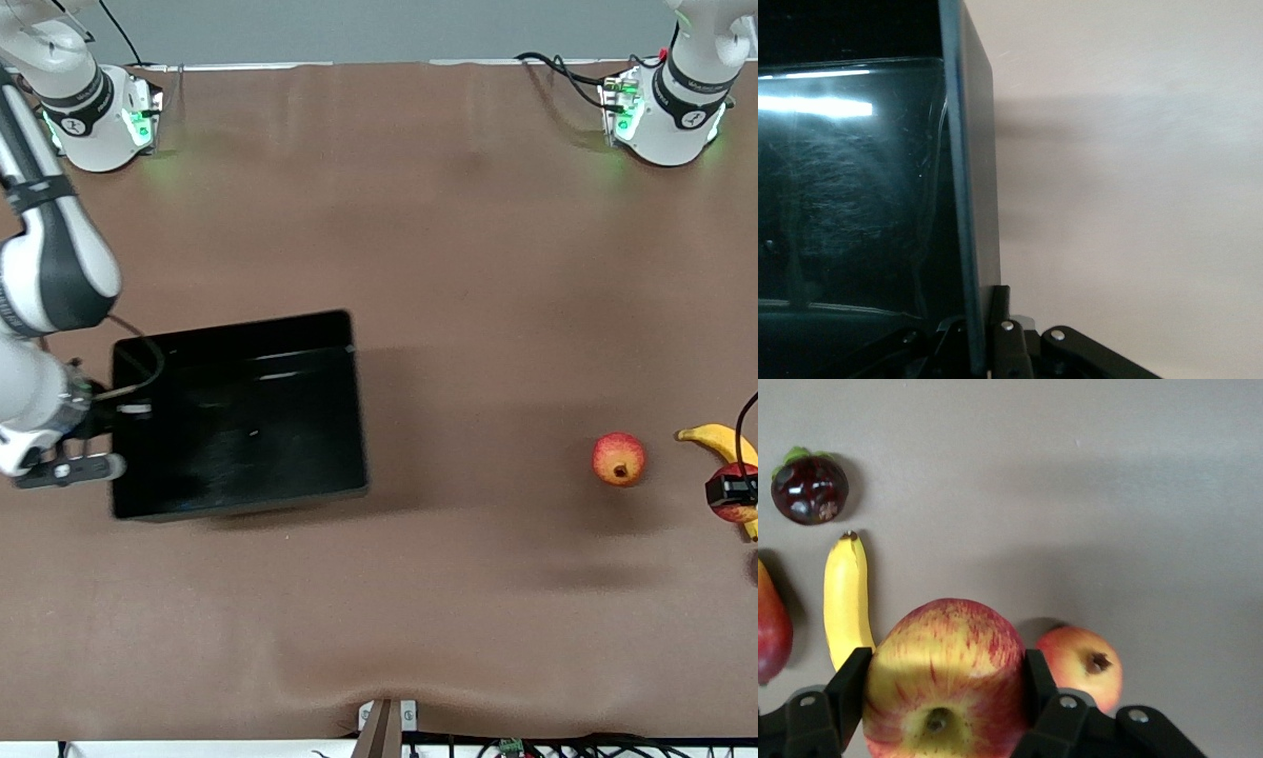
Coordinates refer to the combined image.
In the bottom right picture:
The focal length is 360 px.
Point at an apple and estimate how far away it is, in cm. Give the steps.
Pixel: (944, 678)
Edges: (866, 678), (1022, 678)
Size in the image = 1022 - 866 = 156 px
Actual size: about 5.8 cm
Depth = focal length * actual size / size in the image = 360 * 5.8 / 156 = 13.4 cm
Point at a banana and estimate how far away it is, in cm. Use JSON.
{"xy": [847, 598], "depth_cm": 31.5}
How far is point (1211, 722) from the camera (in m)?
0.365
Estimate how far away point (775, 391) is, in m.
0.319
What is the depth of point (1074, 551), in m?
0.338
